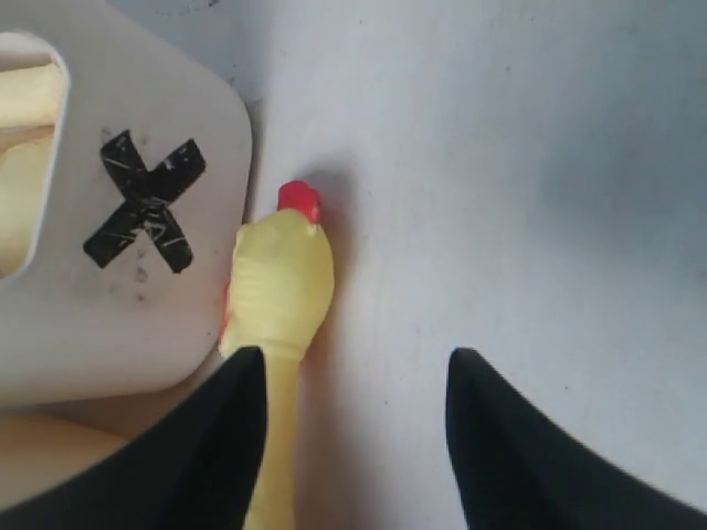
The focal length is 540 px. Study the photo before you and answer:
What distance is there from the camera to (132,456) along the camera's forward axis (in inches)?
2.92

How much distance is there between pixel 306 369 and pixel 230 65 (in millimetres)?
170

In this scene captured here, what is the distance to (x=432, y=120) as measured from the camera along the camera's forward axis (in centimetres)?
20.5

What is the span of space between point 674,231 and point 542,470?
104 mm

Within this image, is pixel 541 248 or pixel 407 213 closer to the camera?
pixel 541 248

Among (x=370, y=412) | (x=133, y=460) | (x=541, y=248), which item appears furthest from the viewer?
(x=370, y=412)

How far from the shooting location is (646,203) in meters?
0.155

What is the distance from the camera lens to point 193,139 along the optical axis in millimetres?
227

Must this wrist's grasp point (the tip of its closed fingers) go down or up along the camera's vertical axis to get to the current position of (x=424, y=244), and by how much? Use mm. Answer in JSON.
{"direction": "up", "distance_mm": 30}

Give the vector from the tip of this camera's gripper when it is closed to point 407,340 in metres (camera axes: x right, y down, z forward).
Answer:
(0.018, 0.004, 0.073)

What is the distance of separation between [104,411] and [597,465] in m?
0.279

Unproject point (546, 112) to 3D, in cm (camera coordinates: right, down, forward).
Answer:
(6.3, -4.2, 17.9)

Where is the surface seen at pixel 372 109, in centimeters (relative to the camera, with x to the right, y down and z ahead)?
(0.9, -5.4, 22.5)

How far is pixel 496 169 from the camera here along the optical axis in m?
0.185

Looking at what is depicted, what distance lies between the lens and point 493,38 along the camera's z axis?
0.197 metres

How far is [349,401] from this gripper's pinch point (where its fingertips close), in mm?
86

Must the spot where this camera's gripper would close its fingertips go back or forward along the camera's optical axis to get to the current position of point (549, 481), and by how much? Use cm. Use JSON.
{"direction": "back", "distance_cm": 5.0}

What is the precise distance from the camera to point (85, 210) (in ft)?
0.616

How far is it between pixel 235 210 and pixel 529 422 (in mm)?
186

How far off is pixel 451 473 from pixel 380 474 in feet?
0.088

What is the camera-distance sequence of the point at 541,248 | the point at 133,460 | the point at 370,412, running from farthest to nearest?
the point at 370,412, the point at 541,248, the point at 133,460

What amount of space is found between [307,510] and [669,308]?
5.56 inches

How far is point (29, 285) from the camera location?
6.84 inches

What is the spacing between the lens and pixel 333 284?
20.4 centimetres

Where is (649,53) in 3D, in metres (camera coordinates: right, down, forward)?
(0.088, -0.056, 0.163)

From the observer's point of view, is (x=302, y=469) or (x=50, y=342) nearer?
(x=50, y=342)

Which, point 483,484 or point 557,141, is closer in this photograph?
point 483,484
